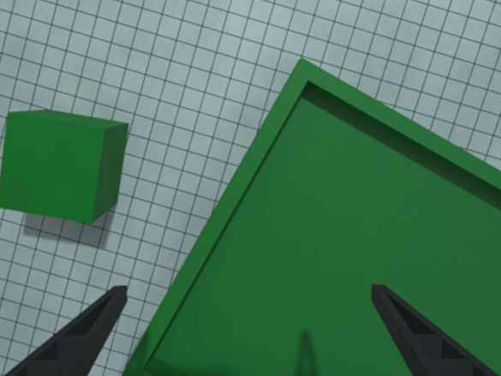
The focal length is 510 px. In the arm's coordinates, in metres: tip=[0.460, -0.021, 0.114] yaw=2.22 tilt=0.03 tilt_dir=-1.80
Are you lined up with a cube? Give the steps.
Cube: at (61, 164)
Going straight down, the gripper lands at: (252, 208)
Offset right in the picture ≈ -0.074 m
Offset up in the picture ≈ 0.025 m
Picture right, in the arm's axes = (cos(yaw), sin(yaw)) = (cos(2.22), sin(2.22)) = (-0.605, 0.797)
Picture up, in the arm's axes = (-sin(yaw), cos(yaw)) = (-0.797, -0.605)
Move = offset right × picture right + offset up × picture up = -0.074 × (-0.605, 0.797) + 0.025 × (-0.797, -0.605) = (0.025, -0.074) m
Target = tip + move = (0.460, -0.021) + (0.025, -0.074) = (0.485, -0.095) m
Distance to move = √(0.025² + (-0.074)²) = 0.078 m
Lined up (within 0.02 m)? 0.078 ≥ 0.02, so no
